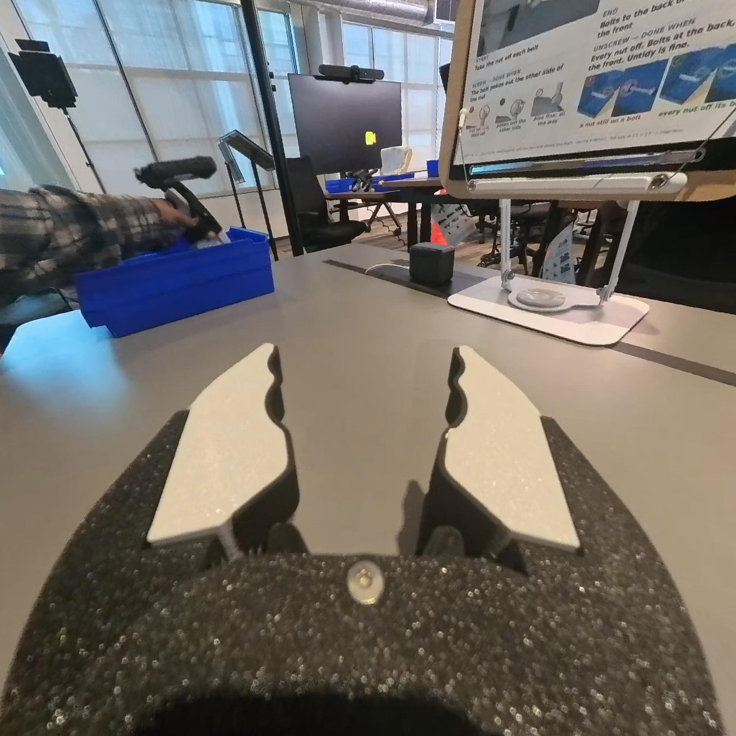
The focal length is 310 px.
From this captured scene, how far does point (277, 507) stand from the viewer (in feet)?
0.229

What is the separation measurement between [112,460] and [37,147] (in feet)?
16.361

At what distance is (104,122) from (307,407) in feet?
17.678

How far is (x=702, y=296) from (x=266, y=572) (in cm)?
128.6

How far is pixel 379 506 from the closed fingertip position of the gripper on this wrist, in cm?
11.9

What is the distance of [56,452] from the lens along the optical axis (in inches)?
10.80

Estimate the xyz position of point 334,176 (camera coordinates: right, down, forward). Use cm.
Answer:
(-52.8, -305.1, 492.0)

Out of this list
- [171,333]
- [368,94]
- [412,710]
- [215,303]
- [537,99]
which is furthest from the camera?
[368,94]

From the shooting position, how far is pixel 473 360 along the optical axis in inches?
4.47

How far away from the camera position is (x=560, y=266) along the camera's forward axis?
1526 mm

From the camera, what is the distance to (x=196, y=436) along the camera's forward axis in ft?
0.260

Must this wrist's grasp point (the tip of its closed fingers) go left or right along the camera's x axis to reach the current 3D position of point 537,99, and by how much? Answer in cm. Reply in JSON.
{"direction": "right", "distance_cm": 18.3}

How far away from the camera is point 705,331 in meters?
0.351

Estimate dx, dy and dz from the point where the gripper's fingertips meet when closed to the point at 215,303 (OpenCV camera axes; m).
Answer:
(-0.266, -0.103, 0.396)

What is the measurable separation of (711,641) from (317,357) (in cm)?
34.7

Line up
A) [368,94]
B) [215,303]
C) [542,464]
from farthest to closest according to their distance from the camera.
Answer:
[368,94], [215,303], [542,464]

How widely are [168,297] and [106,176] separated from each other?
16.221 feet

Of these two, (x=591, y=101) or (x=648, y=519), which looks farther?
(x=591, y=101)

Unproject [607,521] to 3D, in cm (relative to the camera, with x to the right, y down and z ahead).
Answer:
(4.8, 3.1, 6.2)

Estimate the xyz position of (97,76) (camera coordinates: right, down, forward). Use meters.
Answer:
(-3.043, -3.285, 3.480)

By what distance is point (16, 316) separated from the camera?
1.719 meters

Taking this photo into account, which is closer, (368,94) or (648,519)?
(648,519)

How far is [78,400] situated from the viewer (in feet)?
1.120

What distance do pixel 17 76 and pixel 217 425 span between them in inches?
206.03

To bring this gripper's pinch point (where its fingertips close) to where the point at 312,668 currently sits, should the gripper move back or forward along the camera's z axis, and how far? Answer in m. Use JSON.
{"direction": "back", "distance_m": 0.103}

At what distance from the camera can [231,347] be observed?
417mm

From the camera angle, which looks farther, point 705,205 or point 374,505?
point 705,205
